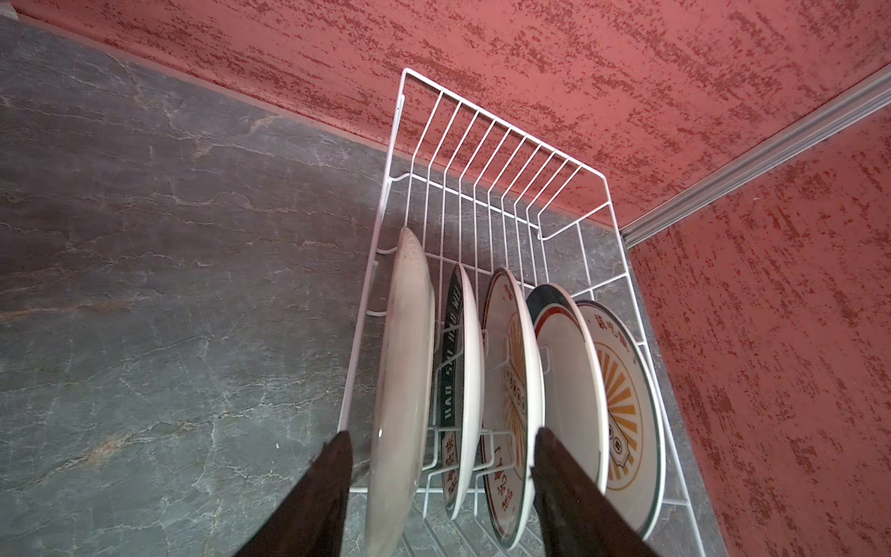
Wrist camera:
Q: After going 10 centimeters forward, am I still short of the grey plate at (409, 336)? (yes/no)
A: No
Q: How far is the grey plate at (409, 336) displaced sideways from the gripper fingers in centimeters?
A: 1.6 left
